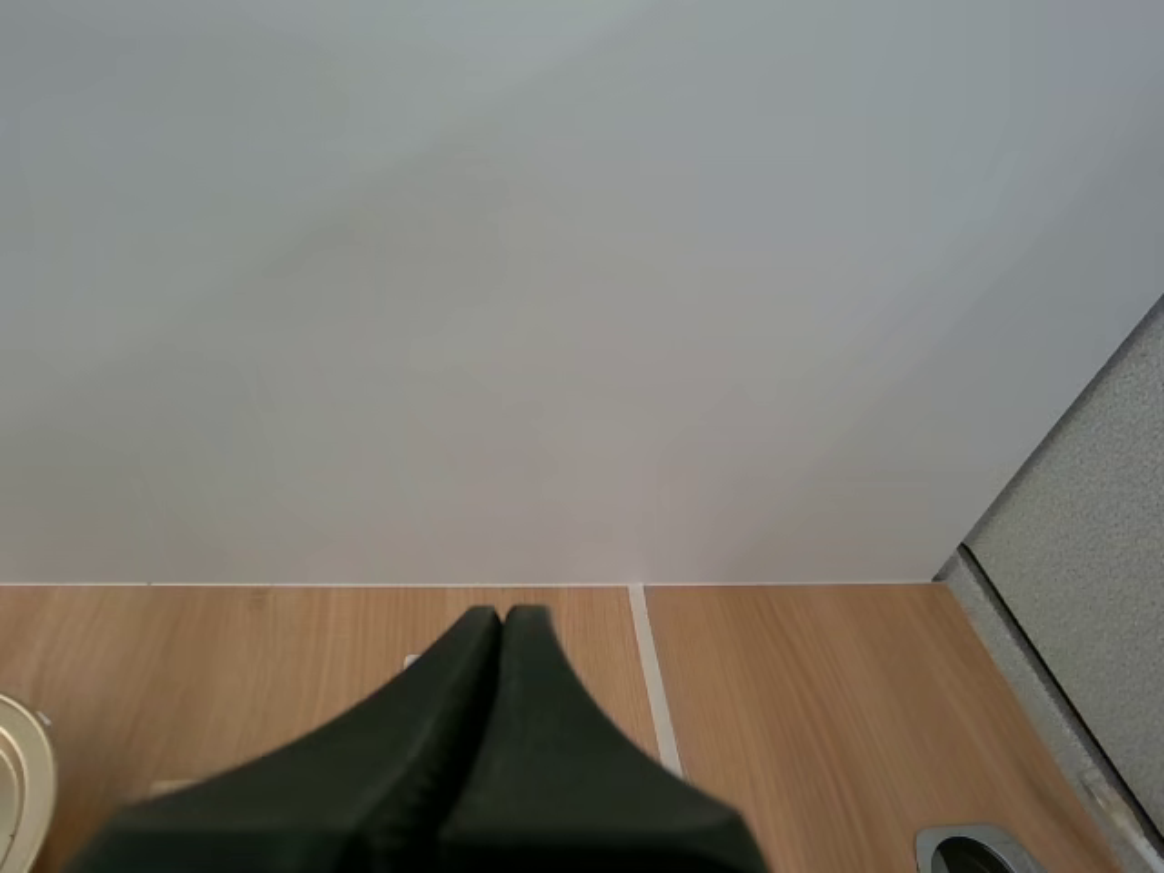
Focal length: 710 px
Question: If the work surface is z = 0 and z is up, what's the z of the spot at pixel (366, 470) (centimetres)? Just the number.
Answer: 12.2

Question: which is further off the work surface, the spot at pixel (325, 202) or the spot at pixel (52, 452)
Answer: spot at pixel (325, 202)

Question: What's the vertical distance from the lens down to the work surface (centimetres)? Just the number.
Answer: 43.2

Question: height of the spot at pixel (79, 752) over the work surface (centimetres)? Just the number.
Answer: 0.0

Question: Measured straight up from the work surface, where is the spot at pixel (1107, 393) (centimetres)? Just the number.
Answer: 21.5

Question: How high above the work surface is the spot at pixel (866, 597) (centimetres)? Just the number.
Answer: 0.0

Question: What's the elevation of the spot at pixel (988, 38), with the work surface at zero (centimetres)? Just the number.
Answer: 39.4

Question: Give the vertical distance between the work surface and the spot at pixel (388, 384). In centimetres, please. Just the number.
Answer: 19.3

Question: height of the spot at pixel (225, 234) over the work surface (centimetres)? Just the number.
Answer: 27.9

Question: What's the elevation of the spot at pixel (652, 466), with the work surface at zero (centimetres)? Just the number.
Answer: 13.2

